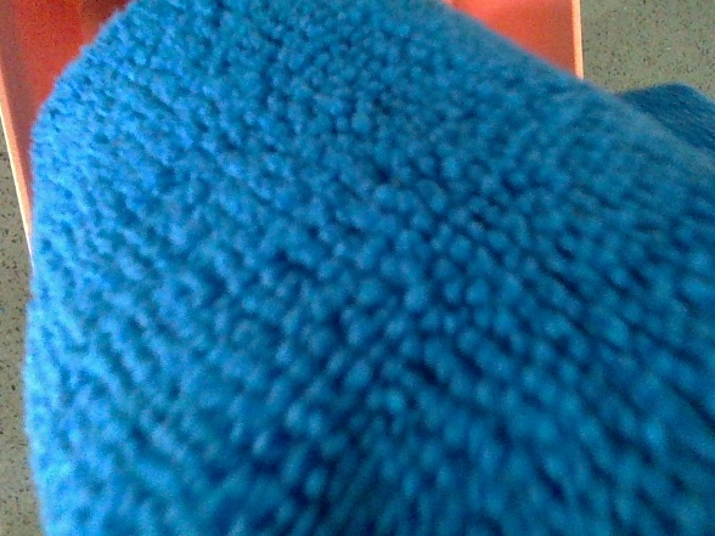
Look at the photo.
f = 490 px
- Tool tip up/down in camera frame to the orange bin at (32, 37): up
- fingertips to the orange bin at (32, 37) along approach axis (m): 0.135
- the orange bin at (32, 37) horizontal side vs hand: left
